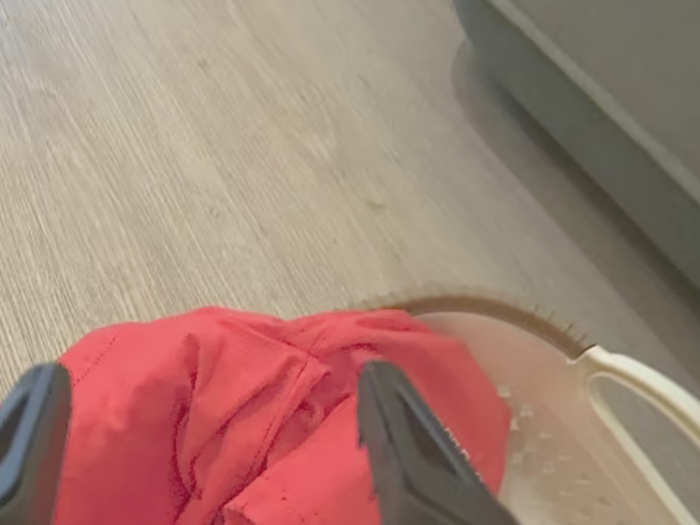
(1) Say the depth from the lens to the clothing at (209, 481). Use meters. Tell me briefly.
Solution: It's 0.279 meters away.
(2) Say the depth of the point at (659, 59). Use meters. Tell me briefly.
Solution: It's 0.412 meters away.
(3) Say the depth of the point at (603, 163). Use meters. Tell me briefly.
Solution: It's 0.485 meters away.
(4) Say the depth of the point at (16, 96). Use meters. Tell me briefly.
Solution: It's 0.551 meters away.
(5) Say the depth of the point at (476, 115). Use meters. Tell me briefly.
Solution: It's 0.605 meters away.
